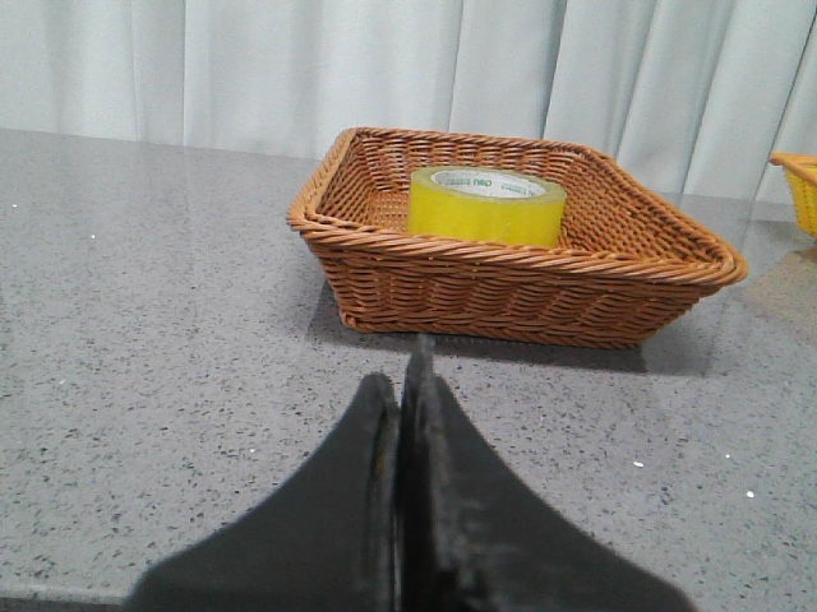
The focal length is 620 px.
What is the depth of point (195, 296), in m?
0.378
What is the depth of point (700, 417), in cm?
30.5
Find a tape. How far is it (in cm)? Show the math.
Location: (466, 203)
Edge pixels: (410, 196), (561, 212)
Span in the image = sqrt((561 - 410)^2 + (212 - 196)^2) = 152 px
Physical span: about 10.3 cm
Depth = focal length * physical span / span in the image = 620 * 10.3 / 152 = 42.0 cm
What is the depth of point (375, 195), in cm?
59.2
